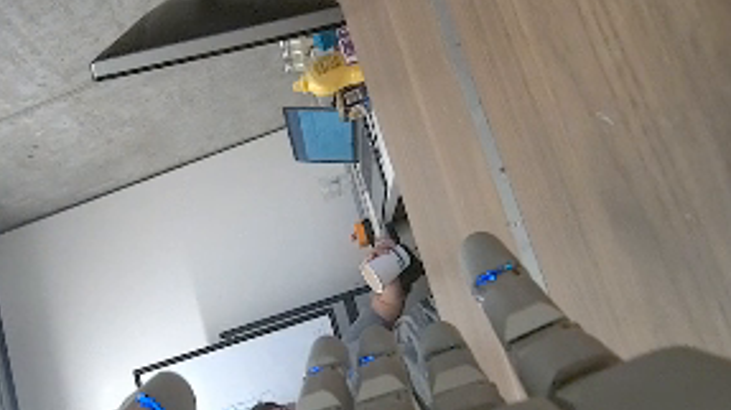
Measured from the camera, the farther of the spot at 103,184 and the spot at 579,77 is the spot at 103,184.
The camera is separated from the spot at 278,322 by 78.8in.
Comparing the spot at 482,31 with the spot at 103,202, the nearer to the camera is the spot at 482,31.
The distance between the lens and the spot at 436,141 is 15.9in.
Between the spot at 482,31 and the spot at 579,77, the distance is 3.1in.
